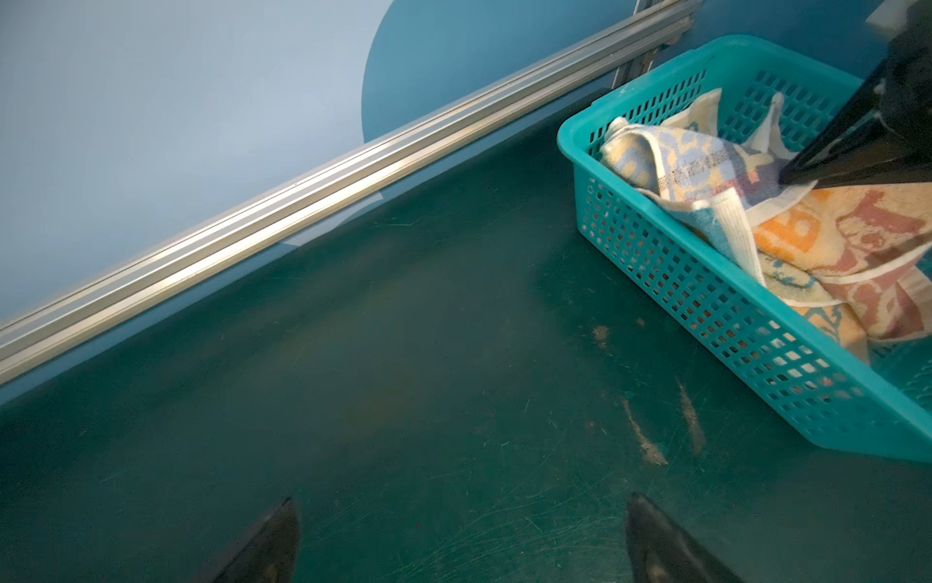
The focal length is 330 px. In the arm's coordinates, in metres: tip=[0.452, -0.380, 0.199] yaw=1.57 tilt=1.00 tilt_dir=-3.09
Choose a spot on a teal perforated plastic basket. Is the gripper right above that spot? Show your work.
Teal perforated plastic basket: pixel (781, 353)
Going straight down, the gripper lands at: (476, 501)
Offset right in the picture ≈ 0.213 m
Offset up in the picture ≈ 0.080 m
Picture right, in the arm's axes = (cos(yaw), sin(yaw)) = (cos(1.57), sin(1.57)) = (0.001, 1.000)
Picture up, in the arm's axes = (-sin(yaw), cos(yaw)) = (-1.000, 0.001)
Move = offset right × picture right + offset up × picture up = 0.213 × (0.001, 1.000) + 0.080 × (-1.000, 0.001) = (-0.080, 0.213) m
Goal = tip + move = (0.452, -0.380) + (-0.080, 0.213) = (0.372, -0.167) m
Length of the move = √((-0.080)² + 0.213²) = 0.228 m
Lined up (within 0.02 m)? 0.228 ≥ 0.02, so no
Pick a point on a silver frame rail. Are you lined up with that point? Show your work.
Silver frame rail: pixel (396, 150)
Going straight down, the gripper lands at: (476, 501)
Offset right in the picture ≈ -0.075 m
Offset up in the picture ≈ 0.303 m
Picture right, in the arm's axes = (cos(yaw), sin(yaw)) = (cos(1.57), sin(1.57)) = (0.001, 1.000)
Picture up, in the arm's axes = (-sin(yaw), cos(yaw)) = (-1.000, 0.001)
Move = offset right × picture right + offset up × picture up = -0.075 × (0.001, 1.000) + 0.303 × (-1.000, 0.001) = (-0.303, -0.075) m
Goal = tip + move = (0.452, -0.380) + (-0.303, -0.075) = (0.149, -0.455) m
Length of the move = √((-0.303)² + (-0.075)²) = 0.312 m
Lined up (within 0.02 m)? 0.312 ≥ 0.02, so no
